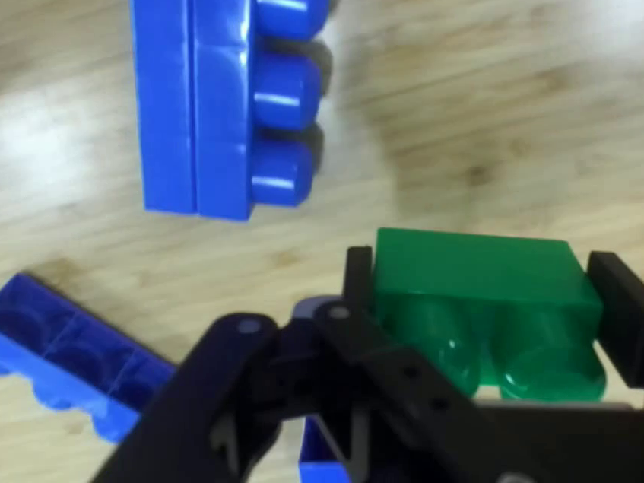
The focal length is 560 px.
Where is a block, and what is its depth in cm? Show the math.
Position in the image: (32, 337)
Opposite edges: (37, 401), (91, 314)
Span in the image = √((91 - 37)² + (401 - 314)²) = 102 px
Real span ≈ 4.5 cm
Depth = focal length × real span / span in the image = 560 × 4.5 / 102 = 24.7 cm
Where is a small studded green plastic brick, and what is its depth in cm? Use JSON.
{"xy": [485, 297], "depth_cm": 15.3}
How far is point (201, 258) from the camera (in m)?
0.252
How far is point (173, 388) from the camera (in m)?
0.095
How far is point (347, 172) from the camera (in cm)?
23.0
